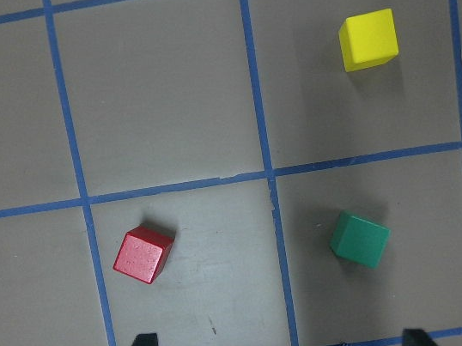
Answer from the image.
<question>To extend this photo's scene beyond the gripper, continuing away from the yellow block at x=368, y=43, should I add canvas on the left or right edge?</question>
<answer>Left</answer>
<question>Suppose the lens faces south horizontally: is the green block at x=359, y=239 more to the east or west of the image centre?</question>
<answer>West</answer>
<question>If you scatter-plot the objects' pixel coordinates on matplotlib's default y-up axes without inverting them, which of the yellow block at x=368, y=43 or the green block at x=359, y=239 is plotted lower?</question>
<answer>The yellow block</answer>
